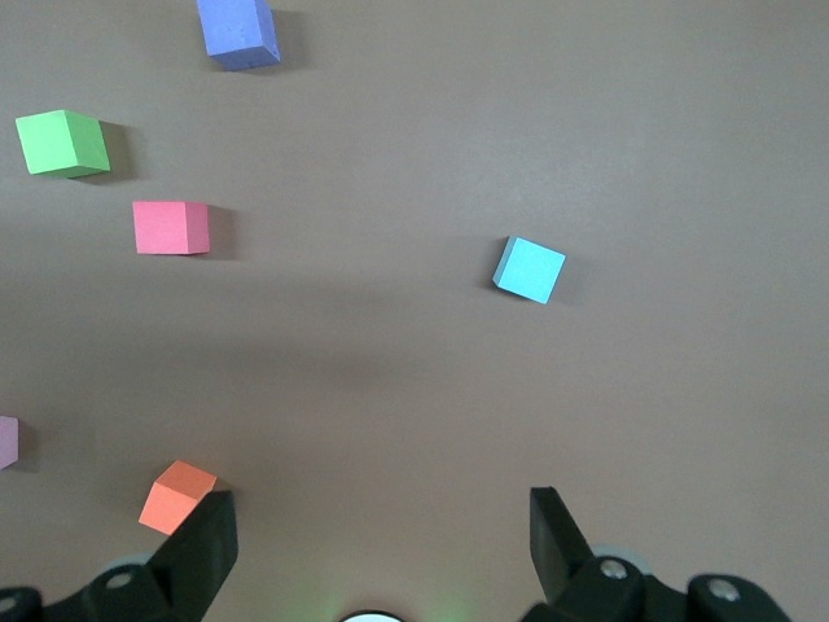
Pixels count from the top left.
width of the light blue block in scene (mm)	66
